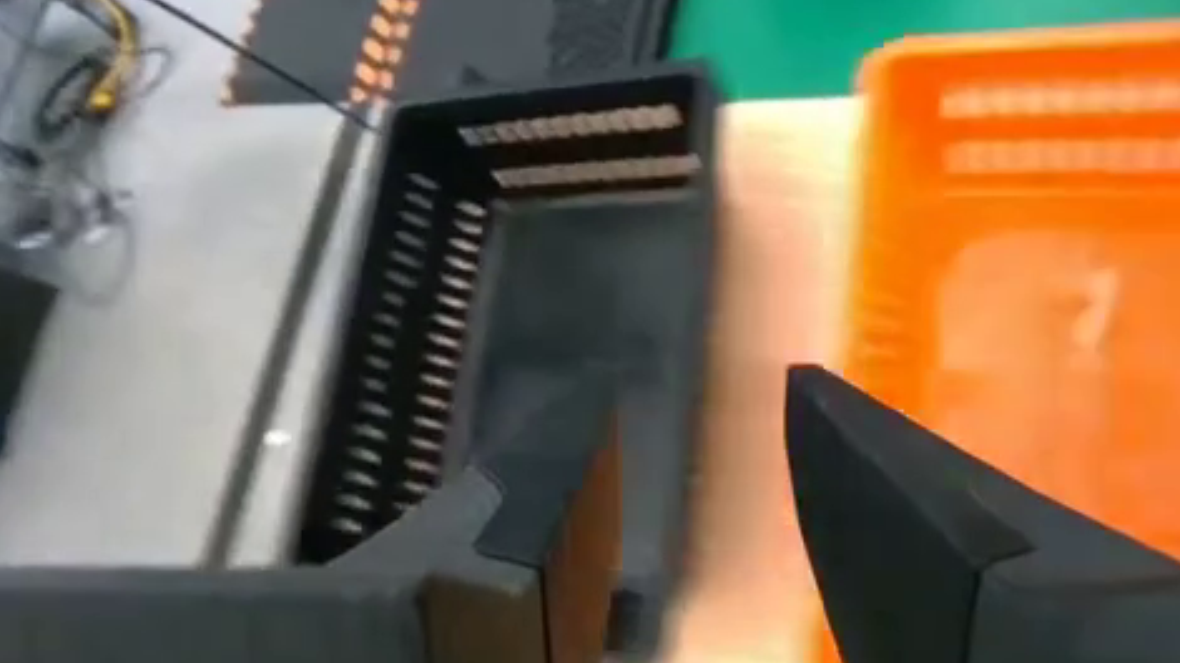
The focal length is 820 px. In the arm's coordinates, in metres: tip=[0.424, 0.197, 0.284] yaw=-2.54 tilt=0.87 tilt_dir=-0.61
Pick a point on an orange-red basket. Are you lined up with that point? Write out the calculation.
Orange-red basket: at (1148, 285)
Going straight down, the gripper lands at: (859, 533)
Error right in the image ≈ 0.082 m
Error up in the image ≈ 0.058 m
Image right, in the arm's axes = (cos(yaw), sin(yaw)) = (cos(-2.54), sin(-2.54)) = (-0.824, -0.566)
Image up, in the arm's axes = (-sin(yaw), cos(yaw)) = (0.566, -0.824)
Move = error right · image right + error up · image up = 0.082 · (-0.824, -0.566) + 0.058 · (0.566, -0.824) = (-0.035, -0.094) m
New position = tip + move = (0.424, 0.197) + (-0.035, -0.094) = (0.389, 0.103) m
Length of the move = √((-0.035)² + (-0.094)²) = 0.100 m
Lined up (within 0.02 m)? 0.100 ≥ 0.02, so no
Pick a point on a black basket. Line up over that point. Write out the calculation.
Black basket: at (536, 285)
Going straight down, the gripper lands at: (859, 533)
Error right in the image ≈ -0.101 m
Error up in the image ≈ 0.088 m
Image right, in the arm's axes = (cos(yaw), sin(yaw)) = (cos(-2.54), sin(-2.54)) = (-0.824, -0.566)
Image up, in the arm's axes = (-sin(yaw), cos(yaw)) = (0.566, -0.824)
Move = error right · image right + error up · image up = -0.101 · (-0.824, -0.566) + 0.088 · (0.566, -0.824) = (0.133, -0.015) m
New position = tip + move = (0.424, 0.197) + (0.133, -0.015) = (0.557, 0.182) m
Length of the move = √(0.133² + (-0.015)²) = 0.134 m
Lined up before moving (within 0.02 m)? 0.134 ≥ 0.02, so no
